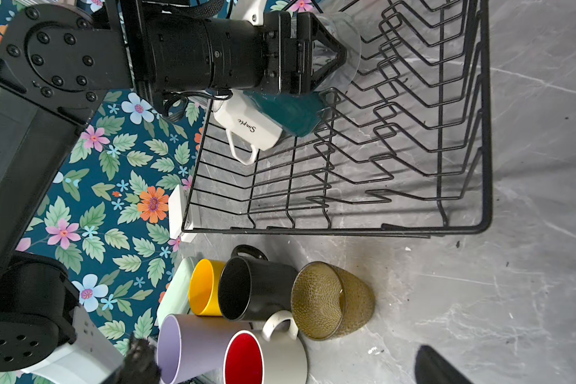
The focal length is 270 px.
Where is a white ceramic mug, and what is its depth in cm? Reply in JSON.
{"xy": [266, 361], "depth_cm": 30.6}
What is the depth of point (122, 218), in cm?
75.6
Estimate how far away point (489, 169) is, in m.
0.163
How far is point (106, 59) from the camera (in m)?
0.188
